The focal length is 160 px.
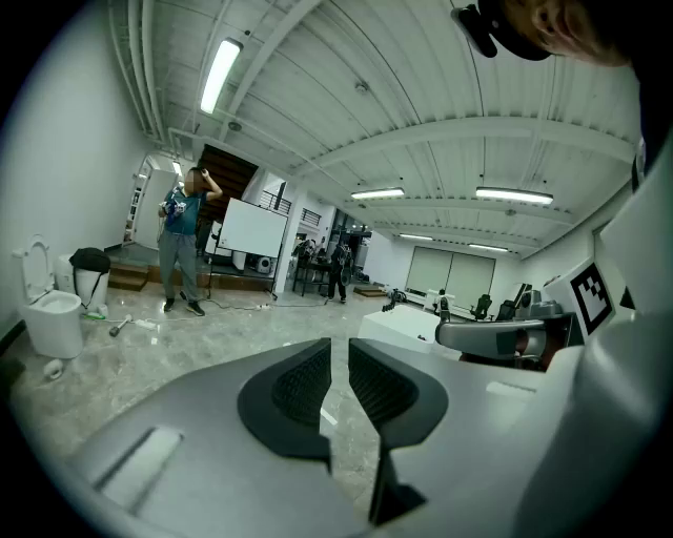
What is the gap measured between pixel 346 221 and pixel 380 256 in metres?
2.060

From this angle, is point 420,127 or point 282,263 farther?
point 282,263

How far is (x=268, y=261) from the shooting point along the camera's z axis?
3879 millimetres

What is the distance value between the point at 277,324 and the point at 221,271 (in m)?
1.782

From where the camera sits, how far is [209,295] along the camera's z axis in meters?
2.118

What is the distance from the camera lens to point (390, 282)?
623.8cm

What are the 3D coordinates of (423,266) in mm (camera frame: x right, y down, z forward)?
(3230, 11, 5744)

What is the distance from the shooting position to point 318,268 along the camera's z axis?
13.126 feet

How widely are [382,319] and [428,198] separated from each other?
2.985m

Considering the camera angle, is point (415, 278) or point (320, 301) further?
point (415, 278)

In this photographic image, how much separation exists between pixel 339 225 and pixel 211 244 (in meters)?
4.492

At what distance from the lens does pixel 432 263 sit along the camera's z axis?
18.185 feet

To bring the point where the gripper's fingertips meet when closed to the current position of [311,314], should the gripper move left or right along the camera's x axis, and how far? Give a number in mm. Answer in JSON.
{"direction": "left", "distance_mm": 535}

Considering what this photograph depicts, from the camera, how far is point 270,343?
63.08 inches

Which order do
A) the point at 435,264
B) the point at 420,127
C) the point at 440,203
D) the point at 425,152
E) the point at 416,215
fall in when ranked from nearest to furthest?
the point at 420,127
the point at 425,152
the point at 440,203
the point at 416,215
the point at 435,264

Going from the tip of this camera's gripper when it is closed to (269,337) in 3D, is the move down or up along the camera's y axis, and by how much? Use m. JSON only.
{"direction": "down", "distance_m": 0.806}

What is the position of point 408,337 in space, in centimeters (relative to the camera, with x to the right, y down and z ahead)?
(63.4, 66.8, 132.8)

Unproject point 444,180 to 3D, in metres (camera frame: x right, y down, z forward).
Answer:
(1.859, -1.541, 2.325)

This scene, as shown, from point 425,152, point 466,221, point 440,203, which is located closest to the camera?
point 425,152

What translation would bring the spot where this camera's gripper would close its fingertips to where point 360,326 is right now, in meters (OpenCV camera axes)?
(0.364, 1.071, 2.715)

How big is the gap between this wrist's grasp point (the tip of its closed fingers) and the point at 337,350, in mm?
1987

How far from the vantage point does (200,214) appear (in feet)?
11.561

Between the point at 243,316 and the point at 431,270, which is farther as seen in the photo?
the point at 431,270

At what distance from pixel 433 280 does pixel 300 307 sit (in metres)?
5.034

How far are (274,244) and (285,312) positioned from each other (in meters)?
1.379

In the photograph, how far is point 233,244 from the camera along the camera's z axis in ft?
8.038

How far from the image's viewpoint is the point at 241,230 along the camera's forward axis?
2.492m
